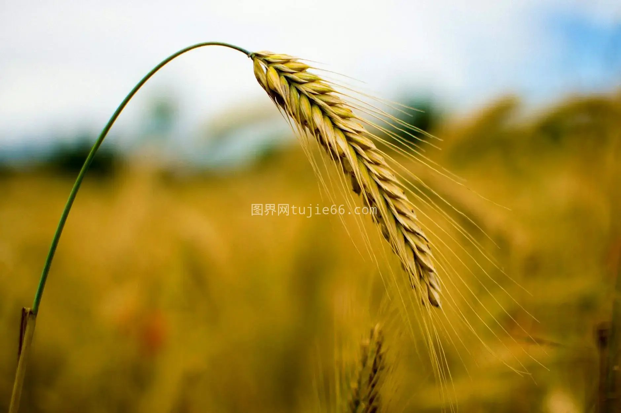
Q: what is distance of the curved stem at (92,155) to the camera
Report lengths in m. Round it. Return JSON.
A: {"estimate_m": 0.13}
